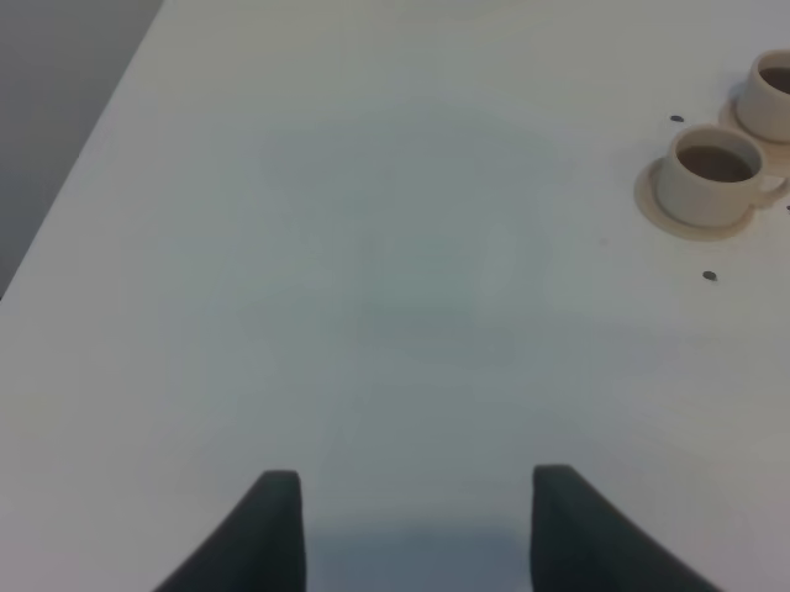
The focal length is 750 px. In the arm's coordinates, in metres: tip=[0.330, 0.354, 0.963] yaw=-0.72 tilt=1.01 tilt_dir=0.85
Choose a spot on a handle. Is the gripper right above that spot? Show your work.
Handle: pixel (763, 200)
Spot straight below the gripper: below the picture
Error right in the picture ≈ 0.186 m
Error up in the picture ≈ 0.217 m
Picture right, in the arm's axes = (cos(yaw), sin(yaw)) = (cos(-0.72), sin(-0.72)) = (0.752, -0.659)
Picture up, in the arm's axes = (-sin(yaw), cos(yaw)) = (0.659, 0.752)
Move = error right · picture right + error up · picture up = 0.186 · (0.752, -0.659) + 0.217 · (0.659, 0.752) = (0.283, 0.041) m
Target = tip + move = (0.330, 0.354) + (0.283, 0.041) = (0.613, 0.395) m
Distance to move = √(0.283² + 0.041²) = 0.286 m
Lined up (within 0.02 m)? 0.286 ≥ 0.02, so no
